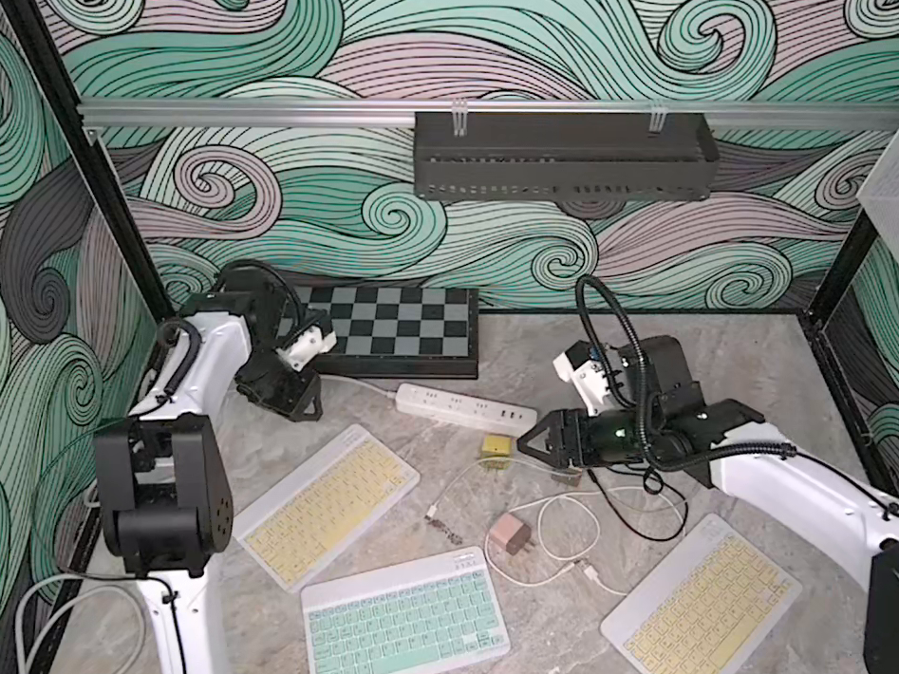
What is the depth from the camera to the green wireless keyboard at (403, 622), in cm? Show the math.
Opposite edges: (305, 642), (501, 602)
Real size ≈ 25.3 cm
Apparent size = √((501 − 305)² + (642 − 602)²) = 200 px
Focal length ≈ 690 px
Depth = focal length × real size ÷ apparent size = 690 × 25.3 ÷ 200 = 87.3 cm
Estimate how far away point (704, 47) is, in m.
0.922
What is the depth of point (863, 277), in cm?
115.6
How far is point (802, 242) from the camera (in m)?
1.174
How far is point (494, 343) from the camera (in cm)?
120.5
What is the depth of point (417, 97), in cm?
97.6
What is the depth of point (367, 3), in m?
0.877
